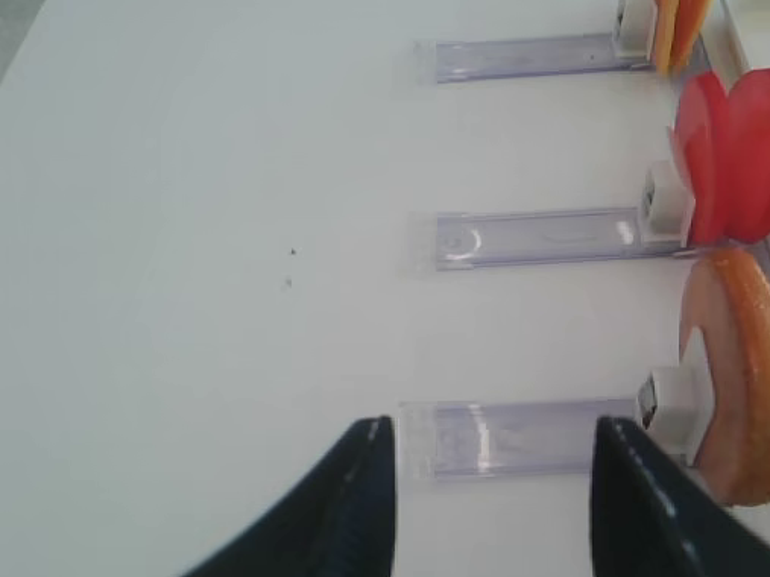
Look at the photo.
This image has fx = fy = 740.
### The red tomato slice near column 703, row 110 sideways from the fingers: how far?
Right: 3.9 inches.

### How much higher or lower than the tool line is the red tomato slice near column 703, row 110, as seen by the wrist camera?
Up: 0.6 inches.

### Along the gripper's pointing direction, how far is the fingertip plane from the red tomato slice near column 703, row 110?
9.3 inches.

